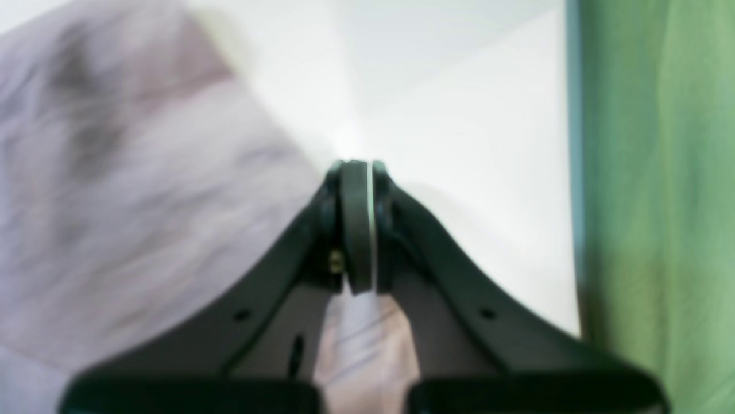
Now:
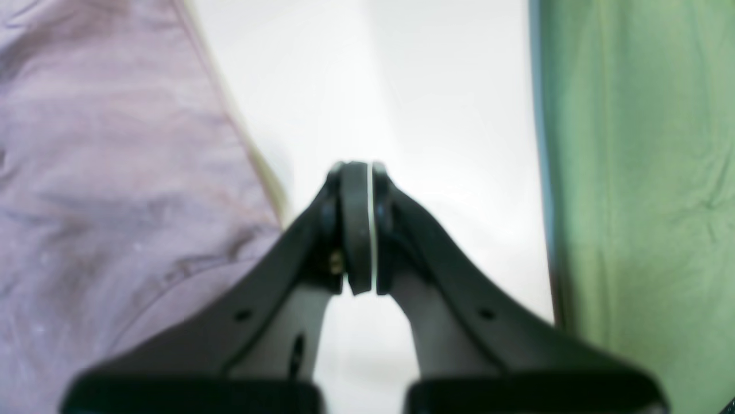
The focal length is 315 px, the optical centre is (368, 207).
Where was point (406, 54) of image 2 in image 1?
hidden
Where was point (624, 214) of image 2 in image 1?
[689, 397]
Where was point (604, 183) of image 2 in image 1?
[663, 359]
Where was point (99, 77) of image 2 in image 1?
[38, 261]
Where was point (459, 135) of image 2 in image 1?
hidden
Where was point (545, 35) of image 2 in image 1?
[584, 179]
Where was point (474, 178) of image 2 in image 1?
hidden
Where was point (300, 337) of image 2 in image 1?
on the gripper
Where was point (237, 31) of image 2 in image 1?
[204, 198]
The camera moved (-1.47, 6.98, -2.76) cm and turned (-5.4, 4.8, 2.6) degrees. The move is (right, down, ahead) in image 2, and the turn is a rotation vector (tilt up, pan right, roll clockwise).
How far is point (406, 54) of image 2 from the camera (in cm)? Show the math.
Same point in image 1: hidden, so can't triangulate
Estimated depth: about 16.8 cm
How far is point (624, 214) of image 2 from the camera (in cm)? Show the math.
Same point in image 1: (689, 397)
Lens distortion: too large to triangulate
Estimated depth: about 20.8 cm
